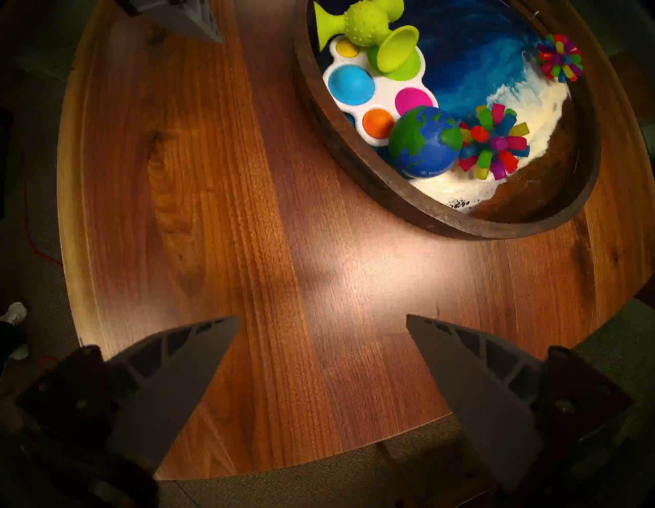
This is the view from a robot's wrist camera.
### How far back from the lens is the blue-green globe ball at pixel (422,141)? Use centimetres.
19.3 centimetres

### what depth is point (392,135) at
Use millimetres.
215 millimetres

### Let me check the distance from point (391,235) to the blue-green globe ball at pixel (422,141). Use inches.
4.0 inches

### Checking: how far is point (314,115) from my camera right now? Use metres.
0.232 metres

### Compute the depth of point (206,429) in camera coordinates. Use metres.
0.243 metres

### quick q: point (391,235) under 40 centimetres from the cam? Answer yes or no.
Yes

